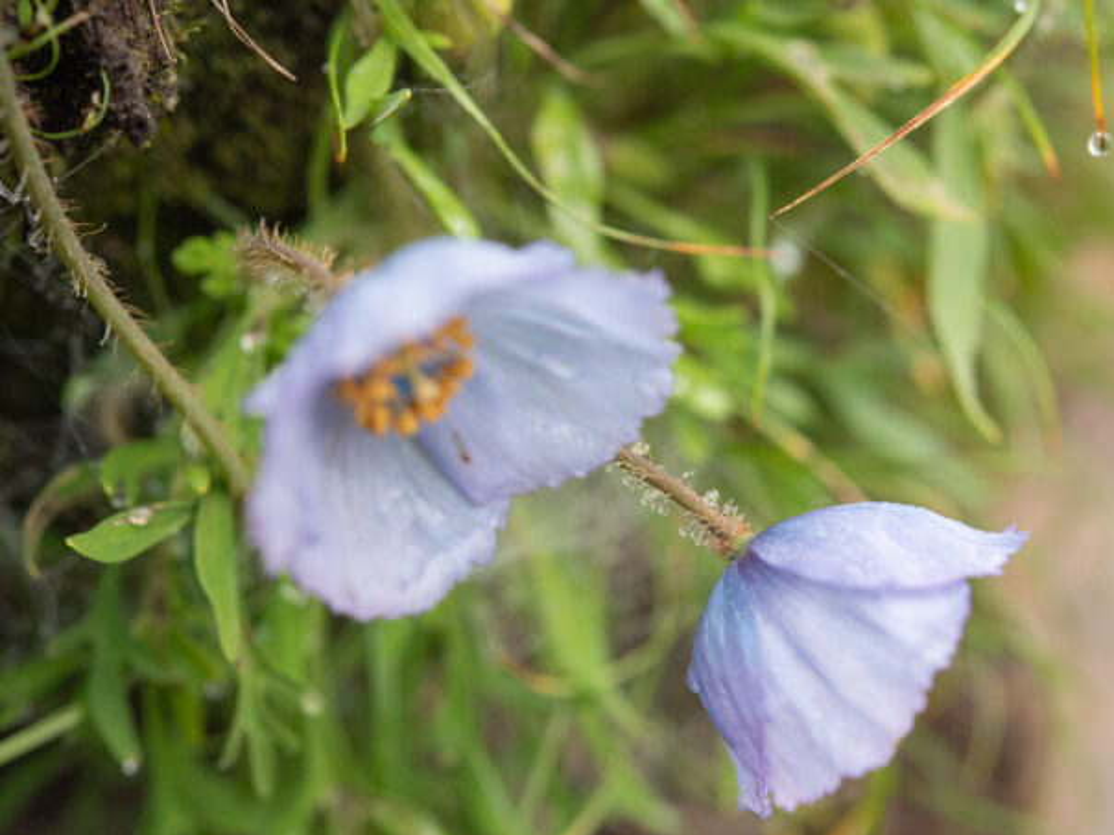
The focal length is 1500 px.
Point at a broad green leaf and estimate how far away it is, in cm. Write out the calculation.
Location: (111, 675)
Edges: (104, 572), (122, 769)
Size in pixels = sqrt((122 - 104)^2 + (769 - 572)^2) = 198 px
Real size ≈ 2.9 cm
Distance = focal length * real size / size in pixels = 1500 * 2.9 / 198 = 22.0 cm
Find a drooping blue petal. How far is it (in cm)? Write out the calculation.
Location: (830, 644)
Edges: (734, 762), (934, 515)
Size in pixels = sqrt((934 - 734)^2 + (762 - 515)^2) = 318 px
Real size ≈ 3.5 cm
Distance = focal length * real size / size in pixels = 1500 * 3.5 / 318 = 16.5 cm
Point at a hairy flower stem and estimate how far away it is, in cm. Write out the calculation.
Location: (687, 500)
Edges: (620, 448), (744, 544)
Size in pixels = sqrt((744 - 620)^2 + (544 - 448)^2) = 157 px
Real size ≈ 1.8 cm
Distance = focal length * real size / size in pixels = 1500 * 1.8 / 157 = 17.2 cm
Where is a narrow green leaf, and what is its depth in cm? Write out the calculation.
Location: (959, 236)
Edges: (934, 15), (978, 432)
Size in pixels = sqrt((978 - 934)^2 + (432 - 15)^2) = 419 px
Real size ≈ 6.9 cm
Distance = focal length * real size / size in pixels = 1500 * 6.9 / 419 = 24.7 cm
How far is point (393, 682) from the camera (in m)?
0.263
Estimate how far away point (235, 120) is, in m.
0.235
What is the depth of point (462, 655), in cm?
26.2
